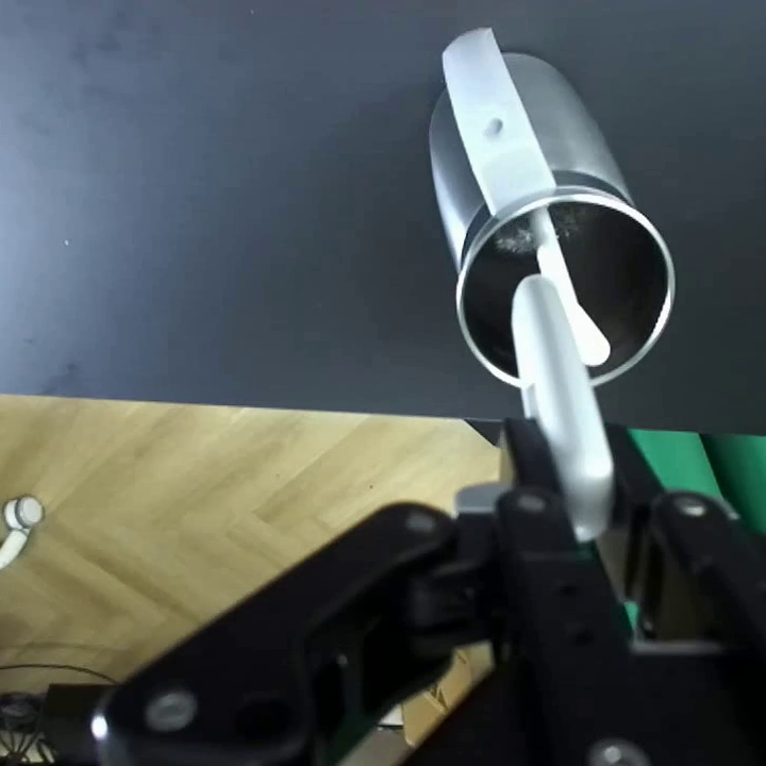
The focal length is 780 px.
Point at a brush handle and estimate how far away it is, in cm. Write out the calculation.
Location: (558, 373)
Edges: (530, 417), (595, 398)
Apparent size = sqrt((595 - 530)**2 + (417 - 398)**2) = 68 px
True size ~ 1.4 cm
Depth = focal length * true size / apparent size = 780 * 1.4 / 68 = 16.1 cm
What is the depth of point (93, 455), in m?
1.564
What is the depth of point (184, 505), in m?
1.641
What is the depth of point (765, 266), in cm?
55.0
